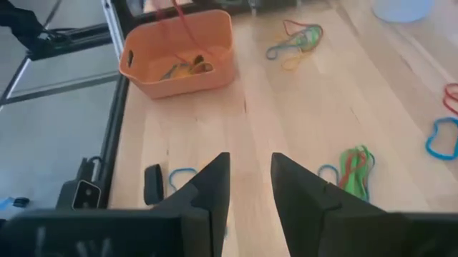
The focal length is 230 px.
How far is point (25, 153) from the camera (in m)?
1.60
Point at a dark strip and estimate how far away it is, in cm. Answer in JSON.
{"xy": [15, 100], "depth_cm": 197.2}
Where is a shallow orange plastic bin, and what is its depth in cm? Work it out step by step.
Position in the image: (148, 59)
Opposite edges: (119, 65), (232, 45)
Size in pixels = √((232 − 119)² + (65 − 45)²) = 115 px
True size ≈ 22.5 cm
Depth = focal length × true size ÷ size in pixels = 230 × 22.5 ÷ 115 = 45.0 cm
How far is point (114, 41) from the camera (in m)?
0.52
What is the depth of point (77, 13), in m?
2.69
